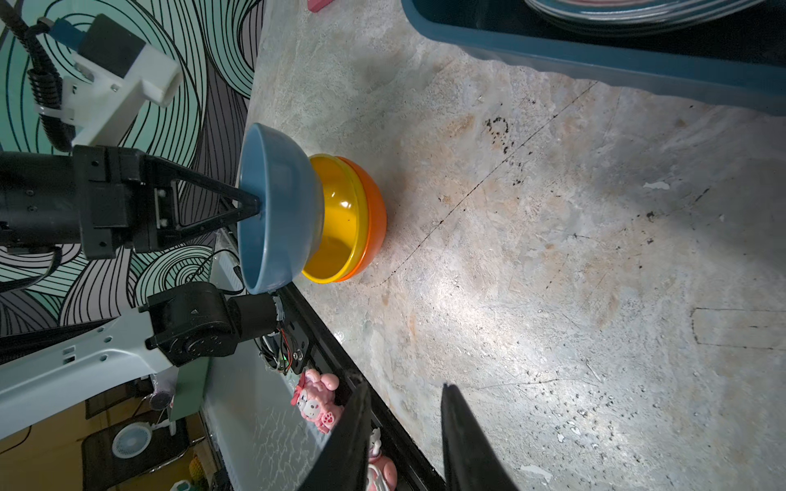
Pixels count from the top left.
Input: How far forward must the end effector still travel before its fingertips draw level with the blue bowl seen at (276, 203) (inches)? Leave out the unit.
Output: 4.3
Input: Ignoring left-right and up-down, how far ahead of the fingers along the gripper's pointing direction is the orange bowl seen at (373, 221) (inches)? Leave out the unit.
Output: 6.4
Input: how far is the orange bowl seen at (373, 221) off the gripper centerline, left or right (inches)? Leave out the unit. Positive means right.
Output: -0.9
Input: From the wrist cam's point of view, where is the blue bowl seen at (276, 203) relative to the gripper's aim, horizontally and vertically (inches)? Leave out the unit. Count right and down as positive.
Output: (-3.2, -1.1)
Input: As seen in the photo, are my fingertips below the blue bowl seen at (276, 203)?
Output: yes
